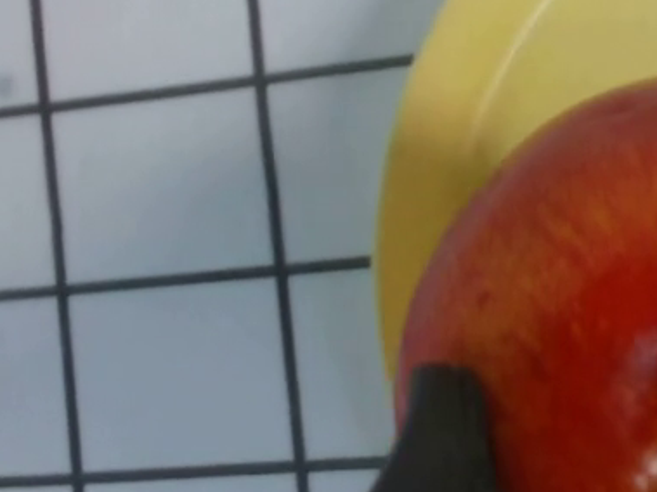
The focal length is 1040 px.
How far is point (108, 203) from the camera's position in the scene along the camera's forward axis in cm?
22.6

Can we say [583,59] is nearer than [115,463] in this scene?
Yes

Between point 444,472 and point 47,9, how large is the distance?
0.582ft

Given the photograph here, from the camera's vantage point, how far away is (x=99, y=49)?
9.02 inches

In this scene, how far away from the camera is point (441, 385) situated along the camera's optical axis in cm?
10.7

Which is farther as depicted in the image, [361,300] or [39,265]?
[39,265]

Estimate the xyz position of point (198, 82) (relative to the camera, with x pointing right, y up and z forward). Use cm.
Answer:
(-2.7, 3.5, 22.2)

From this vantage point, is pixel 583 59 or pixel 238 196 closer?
pixel 583 59

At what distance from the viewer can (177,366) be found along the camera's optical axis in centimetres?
21.9

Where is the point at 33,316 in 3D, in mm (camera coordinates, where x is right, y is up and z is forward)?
(-63, -15, 230)

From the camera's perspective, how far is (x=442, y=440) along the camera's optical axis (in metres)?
0.093

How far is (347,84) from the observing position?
0.696ft

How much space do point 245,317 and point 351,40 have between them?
0.061m

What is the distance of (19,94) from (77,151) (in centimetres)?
1.9

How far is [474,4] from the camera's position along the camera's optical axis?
0.622 feet

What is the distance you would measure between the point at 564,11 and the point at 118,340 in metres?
0.113

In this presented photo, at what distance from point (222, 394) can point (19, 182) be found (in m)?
0.066

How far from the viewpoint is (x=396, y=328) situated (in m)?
0.188

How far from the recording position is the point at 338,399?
208mm

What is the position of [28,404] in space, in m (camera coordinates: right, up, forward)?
(-0.064, -0.034, 0.229)

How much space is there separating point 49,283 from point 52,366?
1.8 centimetres
